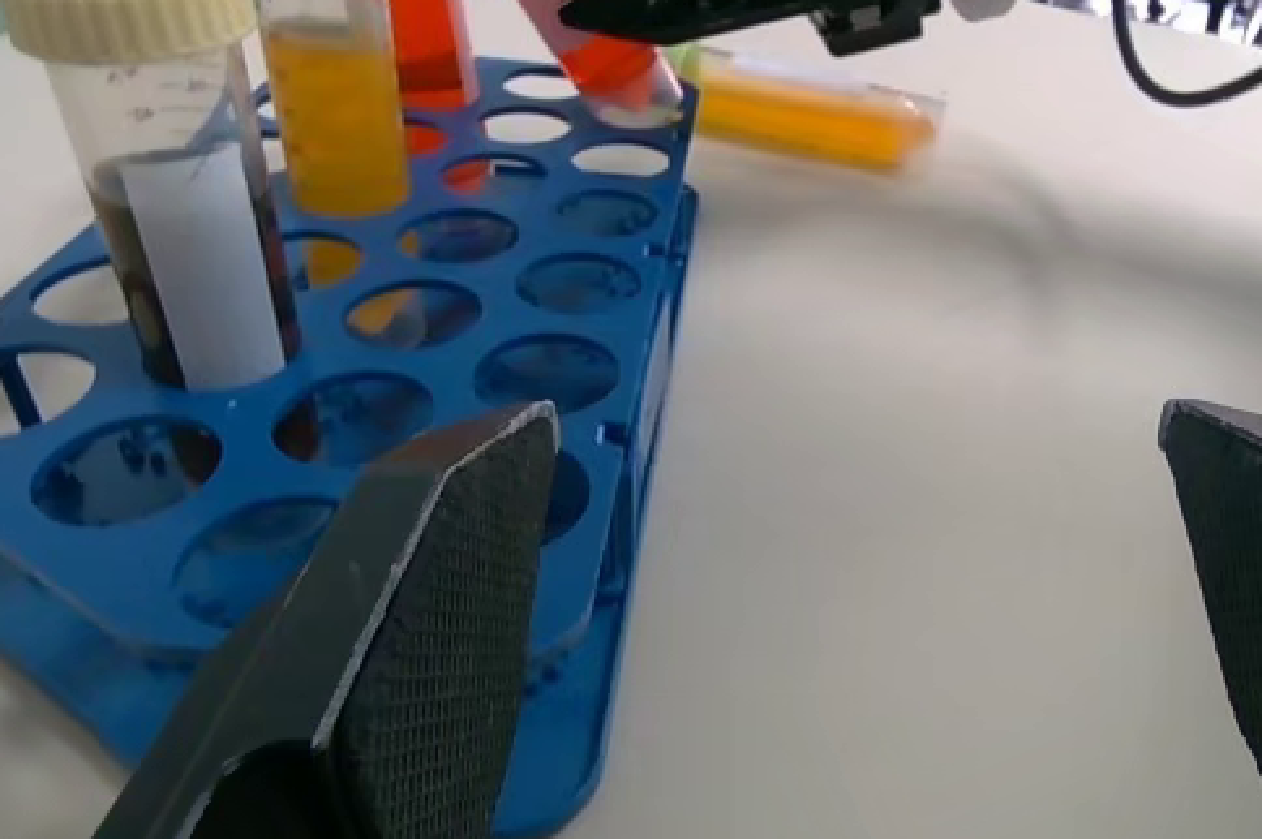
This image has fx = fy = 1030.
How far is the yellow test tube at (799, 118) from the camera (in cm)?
41.9
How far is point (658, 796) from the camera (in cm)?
18.2
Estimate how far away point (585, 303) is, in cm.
24.5
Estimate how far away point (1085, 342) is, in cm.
31.9
